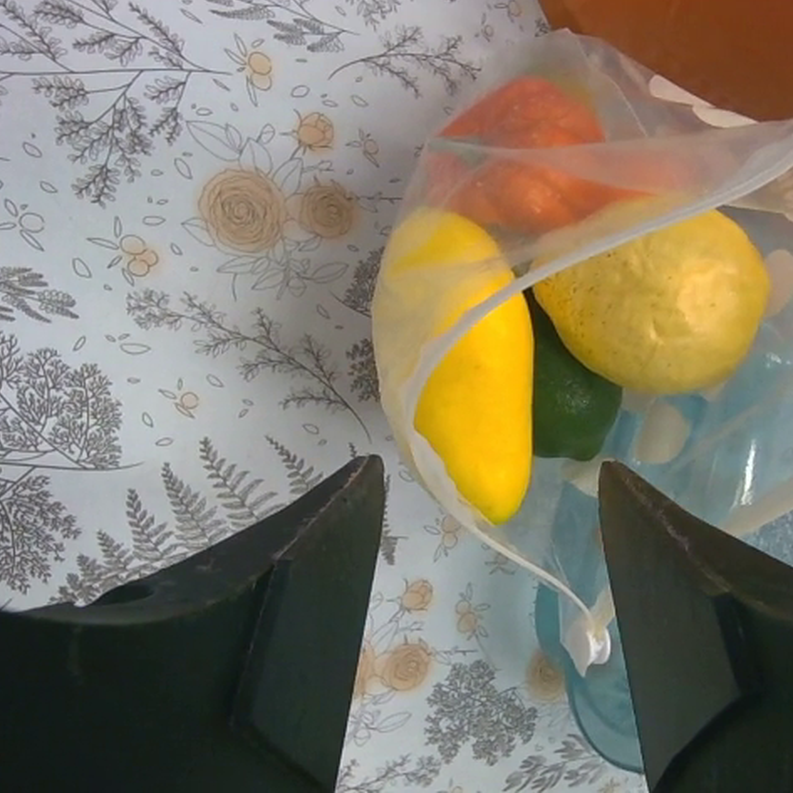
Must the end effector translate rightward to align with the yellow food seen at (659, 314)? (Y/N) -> Y
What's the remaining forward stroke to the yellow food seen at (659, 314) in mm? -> Approximately 82 millimetres
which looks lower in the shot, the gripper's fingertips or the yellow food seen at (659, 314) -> The gripper's fingertips
